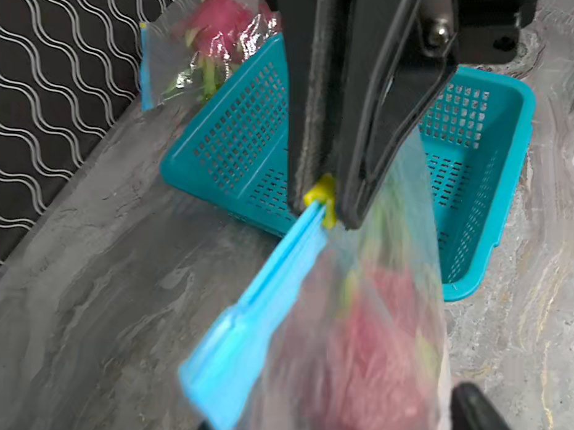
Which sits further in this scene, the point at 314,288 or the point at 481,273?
the point at 481,273

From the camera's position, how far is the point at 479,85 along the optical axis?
0.436m

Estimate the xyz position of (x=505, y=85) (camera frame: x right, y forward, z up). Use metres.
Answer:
(0.240, 0.413, 0.134)

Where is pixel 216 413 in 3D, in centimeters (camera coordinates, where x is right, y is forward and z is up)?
(-1.1, 7.4, -3.0)

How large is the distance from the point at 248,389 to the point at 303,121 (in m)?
0.058

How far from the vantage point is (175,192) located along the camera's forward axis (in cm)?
58.6

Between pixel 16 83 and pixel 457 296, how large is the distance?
0.599m

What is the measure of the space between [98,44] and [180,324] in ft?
1.461

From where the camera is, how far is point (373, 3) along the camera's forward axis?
0.311 ft

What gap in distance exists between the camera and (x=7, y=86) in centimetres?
58.8

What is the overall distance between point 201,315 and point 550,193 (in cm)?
41.8

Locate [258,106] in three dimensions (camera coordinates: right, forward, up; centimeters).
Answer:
(-3.5, 55.8, 13.8)

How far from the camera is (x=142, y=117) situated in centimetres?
68.5

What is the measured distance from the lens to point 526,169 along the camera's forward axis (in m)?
0.468

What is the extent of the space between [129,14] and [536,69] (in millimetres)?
656

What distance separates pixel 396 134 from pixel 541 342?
1.160 ft

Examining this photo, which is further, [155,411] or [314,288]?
[155,411]

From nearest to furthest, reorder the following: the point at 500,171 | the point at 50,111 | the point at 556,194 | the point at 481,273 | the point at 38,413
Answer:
the point at 481,273
the point at 500,171
the point at 556,194
the point at 38,413
the point at 50,111

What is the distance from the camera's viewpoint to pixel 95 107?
2.288ft

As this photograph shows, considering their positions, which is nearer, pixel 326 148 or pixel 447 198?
pixel 326 148

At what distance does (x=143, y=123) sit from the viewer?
2.221ft

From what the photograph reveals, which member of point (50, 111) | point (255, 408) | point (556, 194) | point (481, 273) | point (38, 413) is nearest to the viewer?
point (255, 408)

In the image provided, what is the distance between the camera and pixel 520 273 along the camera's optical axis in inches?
16.05
